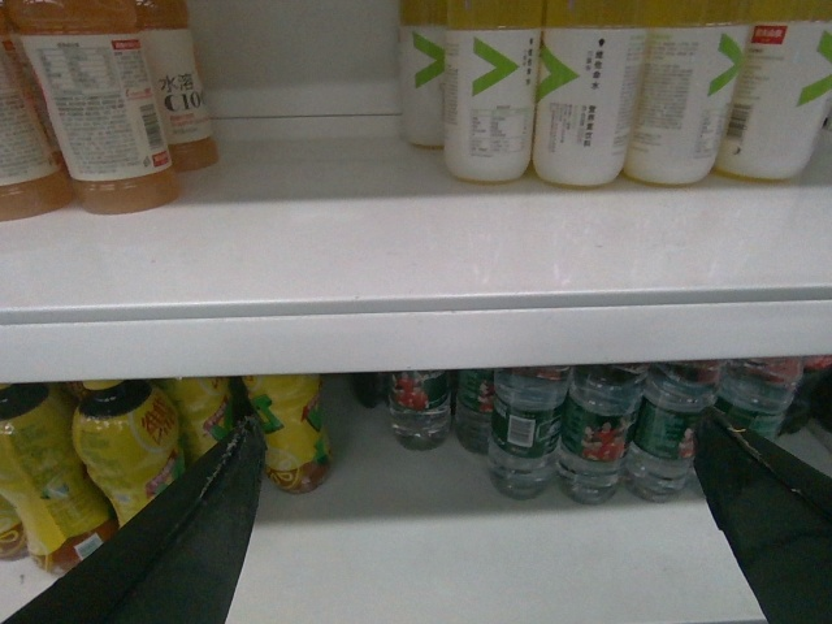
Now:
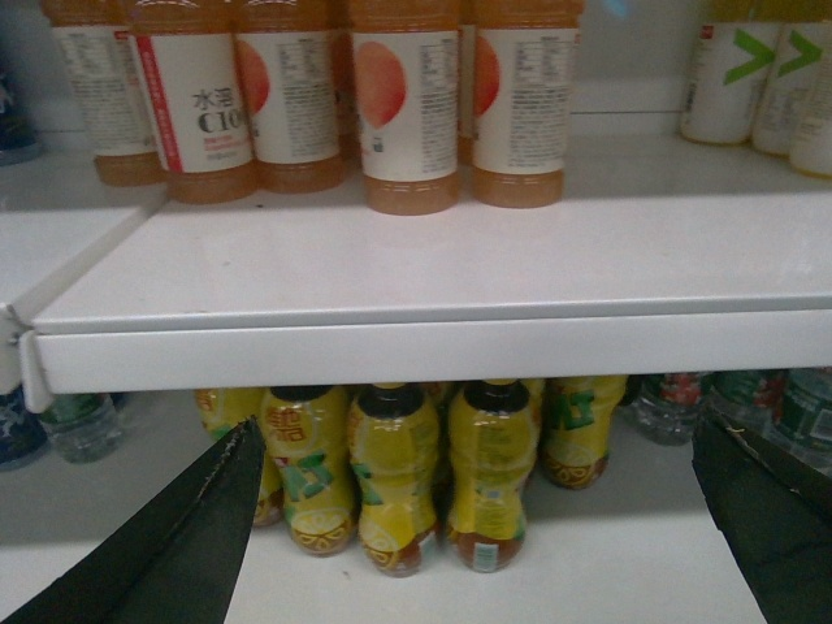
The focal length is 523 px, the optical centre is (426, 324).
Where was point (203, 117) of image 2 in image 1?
out of view
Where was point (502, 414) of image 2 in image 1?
[100, 418]
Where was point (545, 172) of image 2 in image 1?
[120, 178]
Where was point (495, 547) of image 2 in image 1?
hidden
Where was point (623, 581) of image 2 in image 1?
[293, 588]
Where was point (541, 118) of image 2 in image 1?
[92, 125]
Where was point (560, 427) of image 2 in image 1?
[262, 431]
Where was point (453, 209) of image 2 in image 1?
[45, 215]
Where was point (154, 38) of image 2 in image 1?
out of view
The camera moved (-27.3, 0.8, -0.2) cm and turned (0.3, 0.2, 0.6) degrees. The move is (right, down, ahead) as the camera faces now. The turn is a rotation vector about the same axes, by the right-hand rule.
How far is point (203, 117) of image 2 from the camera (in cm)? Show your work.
In image 1: out of view, so can't triangulate
Depth ≈ 33.4 cm
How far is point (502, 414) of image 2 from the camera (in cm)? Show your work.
In image 1: (100, 418)
Lens distortion: small
Corrected for the turn = (100, 418) rotated by (-0.3, -0.2, -0.6) degrees = (98, 424)
Parallax in x = 98 - 502 = -404 px
Pixels from centre = 98 - 426 = -328 px
Depth = (focal length × move right - pixels from centre × move ahead) / parallax = (523 × (-27.3) - (-328) × (-0.2)) / (-404) = (-14277.9 - 65.6) / (-404) = -14343.5 / (-404) = 35.5 cm
